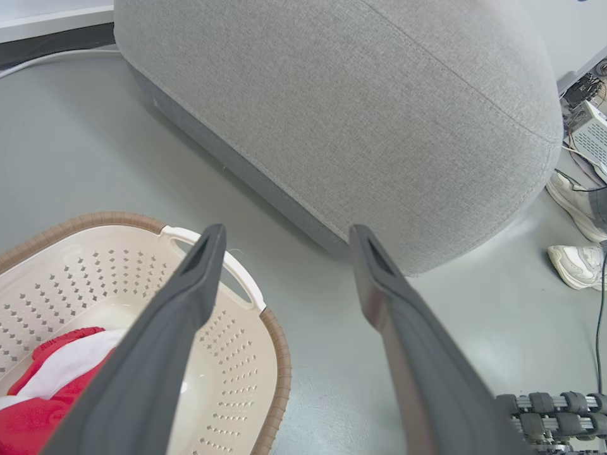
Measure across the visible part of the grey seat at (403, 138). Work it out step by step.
True size ~ 39.7 cm
Opposite edges: (192, 138), (561, 138)
Size in pixels = 561 - 192 = 369 px
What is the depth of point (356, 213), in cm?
33.0
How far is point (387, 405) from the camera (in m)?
0.381
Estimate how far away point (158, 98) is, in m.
0.408
